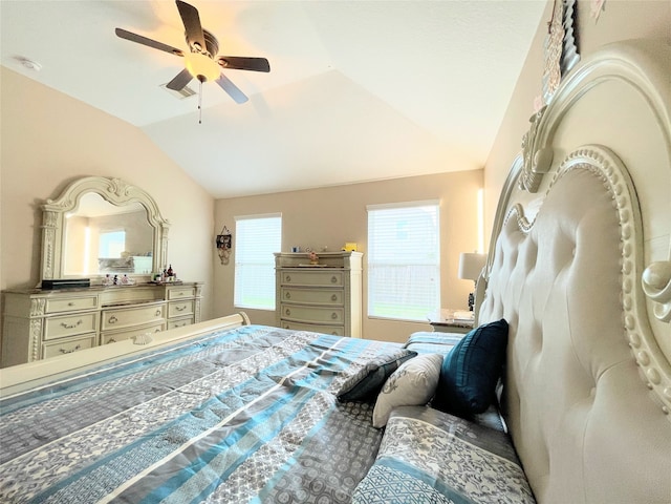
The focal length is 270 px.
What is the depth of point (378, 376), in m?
1.16
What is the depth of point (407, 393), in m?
1.01
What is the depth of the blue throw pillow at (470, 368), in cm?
100.1
